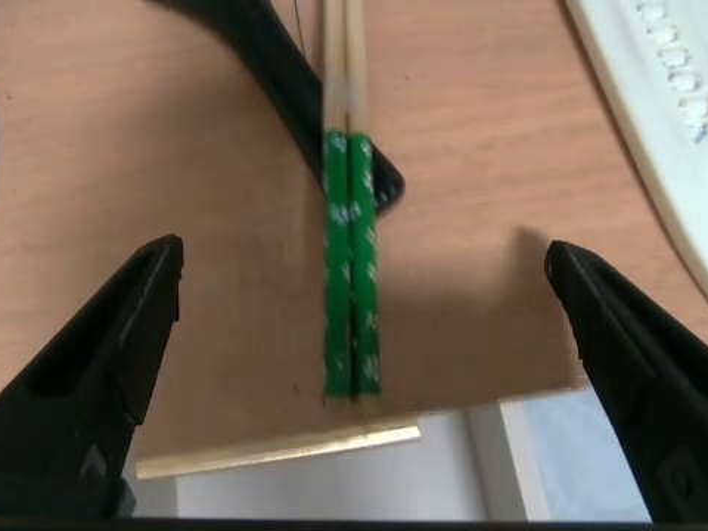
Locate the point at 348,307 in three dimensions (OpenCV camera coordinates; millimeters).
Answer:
(-2, 11, 127)

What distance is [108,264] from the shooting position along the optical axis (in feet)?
0.48

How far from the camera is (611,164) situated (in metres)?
0.16

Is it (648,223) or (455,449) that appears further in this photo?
(455,449)

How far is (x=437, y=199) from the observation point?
6.07 inches

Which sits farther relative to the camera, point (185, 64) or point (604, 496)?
point (604, 496)

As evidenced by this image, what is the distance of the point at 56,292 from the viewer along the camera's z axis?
0.472 ft

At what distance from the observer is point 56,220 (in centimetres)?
15.1

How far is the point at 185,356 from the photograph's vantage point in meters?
0.14

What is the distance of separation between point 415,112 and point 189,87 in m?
0.08

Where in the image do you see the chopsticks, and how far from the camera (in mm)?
(350,295), 128 mm

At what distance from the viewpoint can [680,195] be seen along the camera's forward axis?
0.15 metres

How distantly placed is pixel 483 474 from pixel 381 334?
0.40m

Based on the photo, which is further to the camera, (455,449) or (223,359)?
(455,449)

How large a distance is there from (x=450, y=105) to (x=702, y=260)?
89 millimetres

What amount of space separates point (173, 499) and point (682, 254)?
464 millimetres

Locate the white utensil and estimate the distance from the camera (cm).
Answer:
(696, 148), 15.1 cm

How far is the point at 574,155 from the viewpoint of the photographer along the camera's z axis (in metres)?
0.16

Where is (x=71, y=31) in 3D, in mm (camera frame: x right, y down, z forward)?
(-104, -86, 171)
